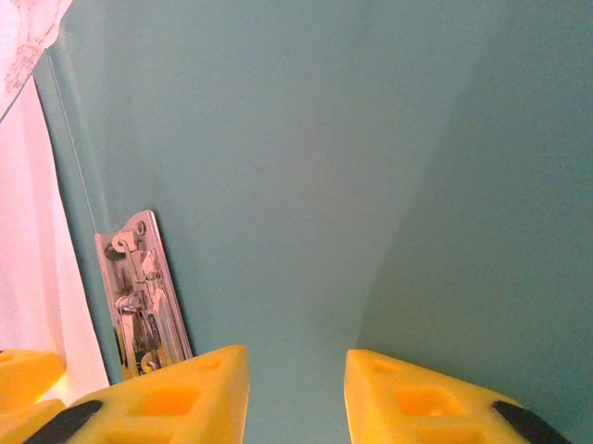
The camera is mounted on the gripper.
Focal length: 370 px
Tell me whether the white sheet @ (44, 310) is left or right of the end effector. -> left
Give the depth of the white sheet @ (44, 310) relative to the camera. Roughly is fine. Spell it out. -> twenty-three centimetres
